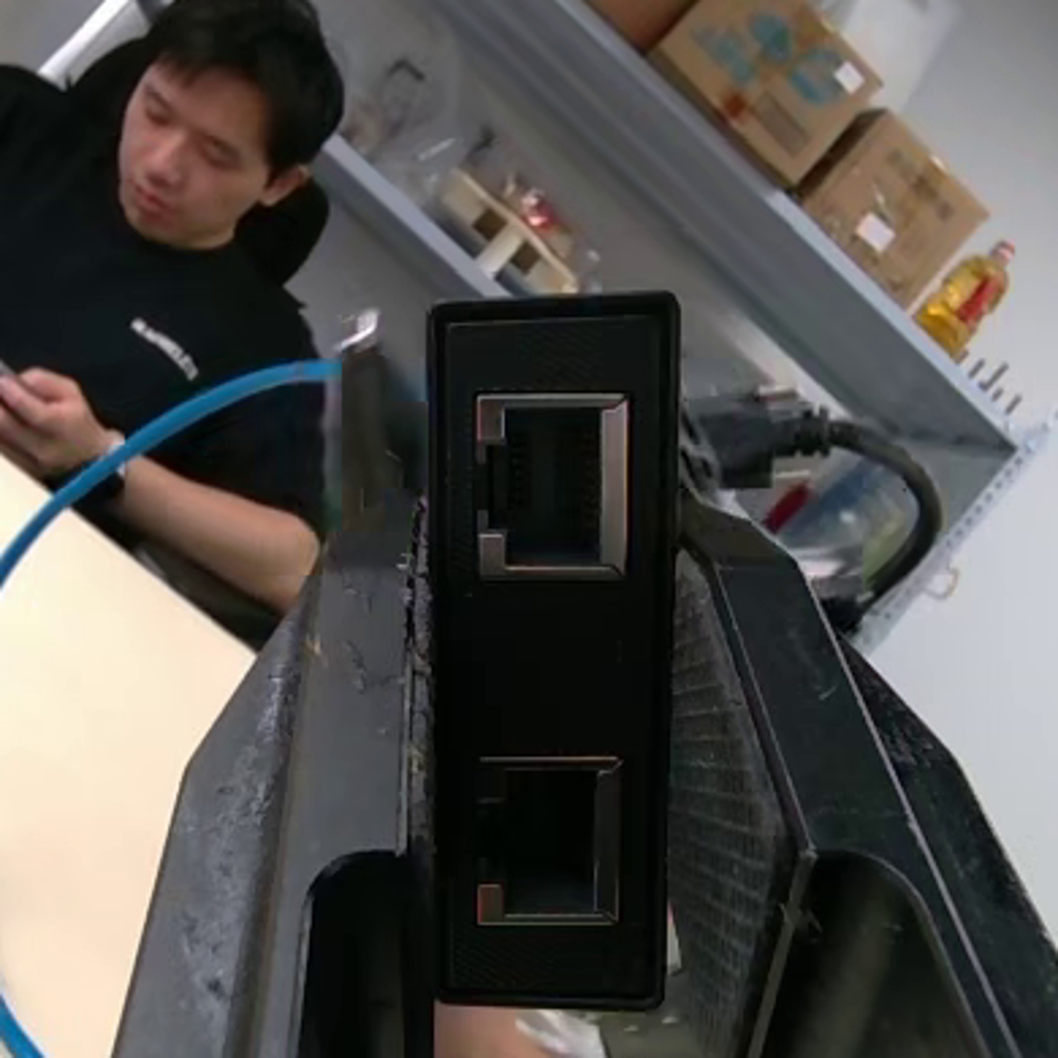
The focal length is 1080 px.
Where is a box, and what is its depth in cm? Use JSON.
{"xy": [549, 636], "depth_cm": 8.7}
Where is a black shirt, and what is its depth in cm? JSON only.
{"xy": [77, 280], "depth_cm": 98.3}
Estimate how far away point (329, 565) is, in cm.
8.0
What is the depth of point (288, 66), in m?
0.969
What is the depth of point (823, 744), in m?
0.064
